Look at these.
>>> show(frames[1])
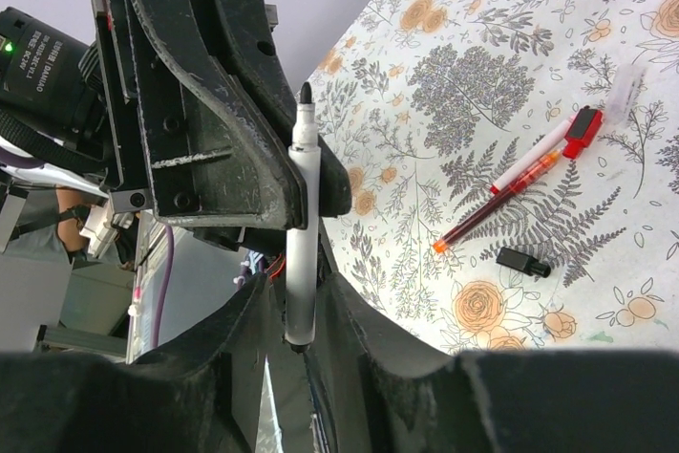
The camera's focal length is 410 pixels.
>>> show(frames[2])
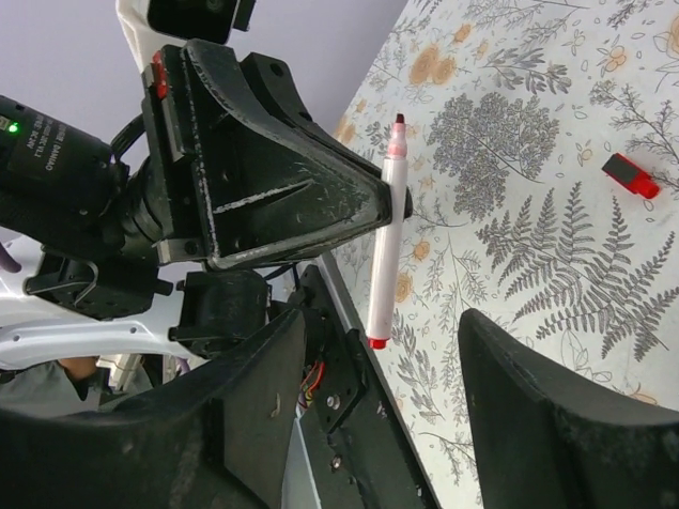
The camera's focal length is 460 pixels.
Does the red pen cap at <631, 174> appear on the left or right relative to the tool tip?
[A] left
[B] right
[B]
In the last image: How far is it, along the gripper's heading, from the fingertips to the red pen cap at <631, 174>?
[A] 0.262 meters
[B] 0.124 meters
[B]
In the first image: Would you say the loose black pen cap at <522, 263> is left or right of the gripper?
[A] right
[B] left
[A]
